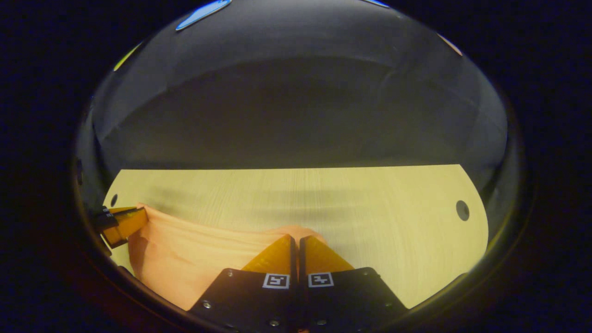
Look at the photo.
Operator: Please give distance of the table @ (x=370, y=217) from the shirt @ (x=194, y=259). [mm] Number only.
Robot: 256
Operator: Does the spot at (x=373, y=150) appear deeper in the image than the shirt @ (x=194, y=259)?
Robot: yes
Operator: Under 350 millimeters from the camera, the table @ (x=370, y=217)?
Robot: yes
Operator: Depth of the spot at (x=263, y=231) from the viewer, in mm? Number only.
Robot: 169
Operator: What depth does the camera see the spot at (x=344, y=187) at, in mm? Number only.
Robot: 222
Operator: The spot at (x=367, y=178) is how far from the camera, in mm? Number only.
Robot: 234
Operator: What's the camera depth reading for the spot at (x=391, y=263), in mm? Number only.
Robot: 119
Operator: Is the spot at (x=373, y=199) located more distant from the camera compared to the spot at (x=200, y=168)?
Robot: no
